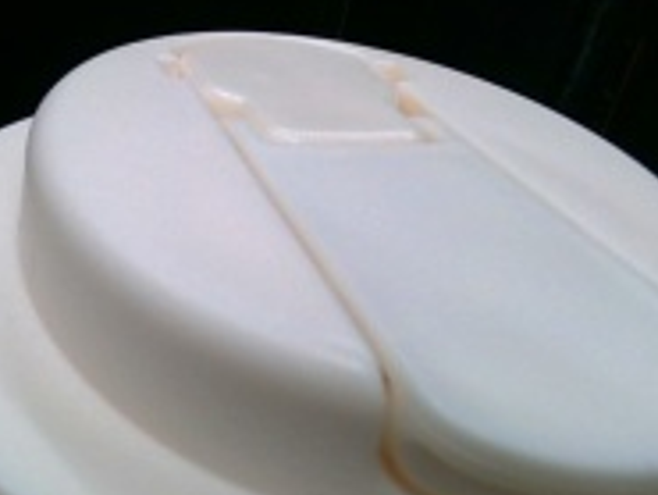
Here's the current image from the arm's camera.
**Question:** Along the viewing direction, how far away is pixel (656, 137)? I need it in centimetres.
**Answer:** About 167.5 centimetres from the camera.

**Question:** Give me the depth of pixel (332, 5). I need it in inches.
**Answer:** 61.8 inches, roughly.

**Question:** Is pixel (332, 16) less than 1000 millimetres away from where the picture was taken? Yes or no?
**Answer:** No.

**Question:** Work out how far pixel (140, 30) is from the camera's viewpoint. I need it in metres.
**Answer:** It's 1.336 metres away.

